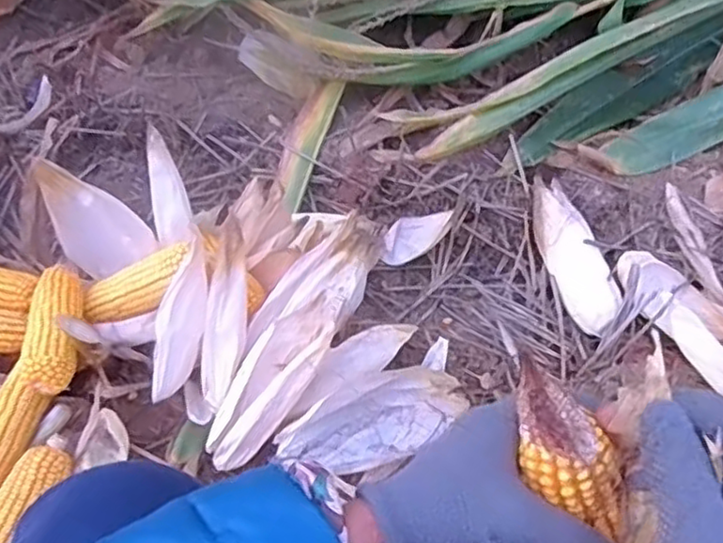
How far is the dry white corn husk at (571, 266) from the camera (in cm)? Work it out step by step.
Edge pixels: (535, 176), (605, 326)
Actual span ≈ 20.4 cm
Apparent span = √((605 - 535)² + (326 - 176)²) = 166 px
Focal length ≈ 670 px
Depth = focal length · actual span / apparent span = 670 · 20.4 / 166 = 82.3 cm
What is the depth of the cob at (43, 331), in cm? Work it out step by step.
Edge pixels: (69, 268), (39, 392)
Actual span ≈ 14.7 cm
Apparent span = √((69 - 39)² + (392 - 268)²) = 128 px
Depth = focal length · actual span / apparent span = 670 · 14.7 / 128 = 76.9 cm
